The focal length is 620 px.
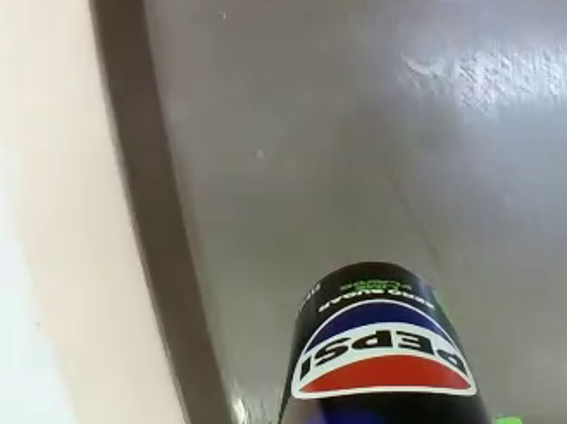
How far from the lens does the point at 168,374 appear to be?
0.360 metres

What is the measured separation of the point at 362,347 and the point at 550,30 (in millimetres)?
205

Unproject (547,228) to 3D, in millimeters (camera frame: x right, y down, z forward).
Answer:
(133, 6, 295)

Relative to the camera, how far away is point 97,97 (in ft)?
1.035

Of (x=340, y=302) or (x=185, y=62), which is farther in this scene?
(x=185, y=62)

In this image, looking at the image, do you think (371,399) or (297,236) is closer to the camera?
(371,399)

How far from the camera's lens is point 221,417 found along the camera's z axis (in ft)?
1.156

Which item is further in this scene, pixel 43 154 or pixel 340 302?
pixel 43 154

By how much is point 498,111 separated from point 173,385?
22.3 cm

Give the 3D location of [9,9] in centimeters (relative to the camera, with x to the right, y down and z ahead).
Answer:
(-15.1, -11.2, 30.8)

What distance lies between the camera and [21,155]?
1.091 feet

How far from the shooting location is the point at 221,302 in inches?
13.20

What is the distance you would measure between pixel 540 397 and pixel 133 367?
0.797 feet

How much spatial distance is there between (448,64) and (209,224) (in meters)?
0.144

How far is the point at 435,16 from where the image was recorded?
0.275 metres

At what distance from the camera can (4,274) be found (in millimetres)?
358

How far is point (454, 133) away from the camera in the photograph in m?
0.289
